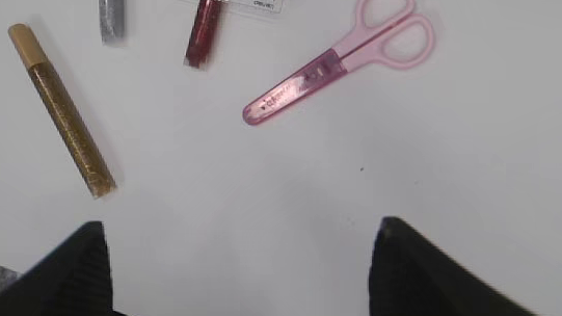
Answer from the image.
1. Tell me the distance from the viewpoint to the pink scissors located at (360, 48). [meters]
0.307 m
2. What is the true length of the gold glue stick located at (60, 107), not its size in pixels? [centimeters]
13.0 cm
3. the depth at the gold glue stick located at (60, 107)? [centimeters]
33.9 cm
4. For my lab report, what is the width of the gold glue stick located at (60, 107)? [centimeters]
1.7 cm
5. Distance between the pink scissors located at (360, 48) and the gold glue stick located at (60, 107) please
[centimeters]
19.7 cm
